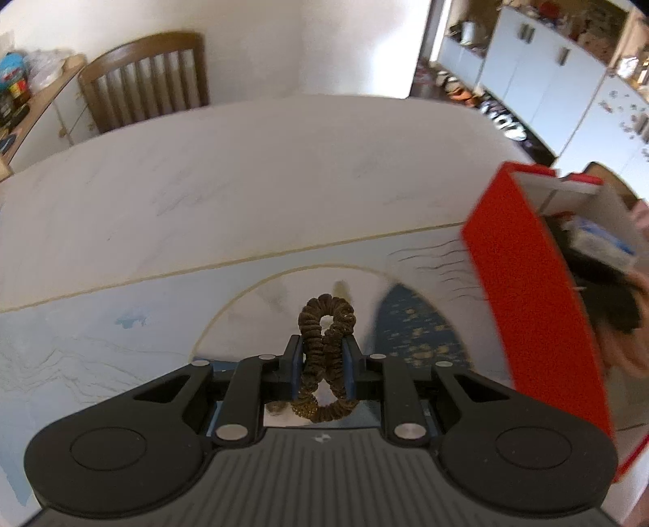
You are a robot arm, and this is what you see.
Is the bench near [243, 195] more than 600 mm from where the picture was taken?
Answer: No.
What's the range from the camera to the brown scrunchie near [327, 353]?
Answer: 132 mm.
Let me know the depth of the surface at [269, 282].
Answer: 269 mm.
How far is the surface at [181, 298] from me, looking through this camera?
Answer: 255 mm.
